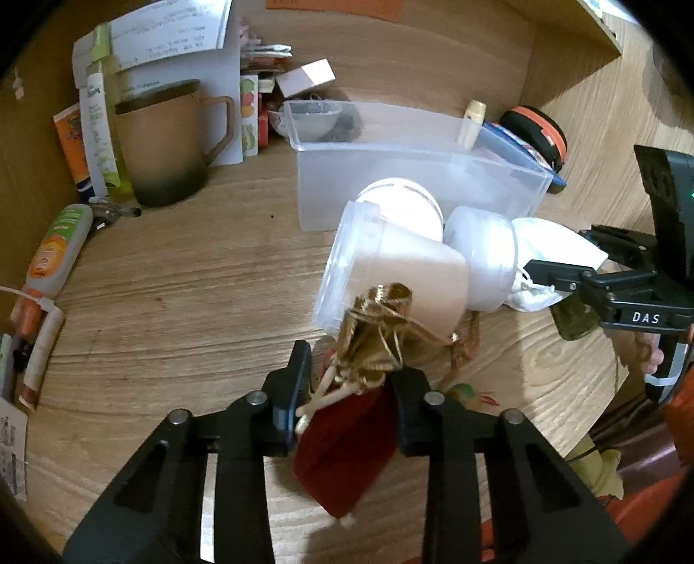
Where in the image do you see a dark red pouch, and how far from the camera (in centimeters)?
[347, 438], 8.8 centimeters

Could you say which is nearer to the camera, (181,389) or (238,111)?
(181,389)

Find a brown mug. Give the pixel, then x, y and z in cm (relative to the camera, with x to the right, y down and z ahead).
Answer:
[169,143], at (-15.3, -11.9, 17.1)

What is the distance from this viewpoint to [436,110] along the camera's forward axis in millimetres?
406

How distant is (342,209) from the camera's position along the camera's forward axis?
0.644 feet

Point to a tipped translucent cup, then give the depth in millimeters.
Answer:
[390, 278], 107 millimeters

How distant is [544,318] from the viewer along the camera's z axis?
0.565 feet

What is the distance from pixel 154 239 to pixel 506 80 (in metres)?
0.648

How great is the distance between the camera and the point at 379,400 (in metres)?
0.092

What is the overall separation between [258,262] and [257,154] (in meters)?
0.199

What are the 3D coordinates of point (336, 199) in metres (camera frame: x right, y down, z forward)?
(-0.007, -0.059, 0.187)

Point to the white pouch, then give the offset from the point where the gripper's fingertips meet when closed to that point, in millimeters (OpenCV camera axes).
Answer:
(551, 242), offset (146, -62, 17)

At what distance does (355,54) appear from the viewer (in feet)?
0.993

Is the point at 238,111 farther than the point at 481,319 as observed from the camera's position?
Yes

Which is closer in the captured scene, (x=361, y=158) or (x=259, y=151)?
(x=361, y=158)

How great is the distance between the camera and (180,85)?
15.4cm

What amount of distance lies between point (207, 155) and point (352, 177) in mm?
177

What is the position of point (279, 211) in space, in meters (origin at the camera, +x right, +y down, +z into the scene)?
(-0.058, -0.059, 0.220)

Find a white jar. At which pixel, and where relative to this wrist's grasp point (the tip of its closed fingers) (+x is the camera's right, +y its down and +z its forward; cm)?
[481, 260], offset (7.0, -4.5, -0.4)

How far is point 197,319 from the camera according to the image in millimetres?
141

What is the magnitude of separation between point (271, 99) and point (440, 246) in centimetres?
30.4

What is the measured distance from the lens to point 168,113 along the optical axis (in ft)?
0.493
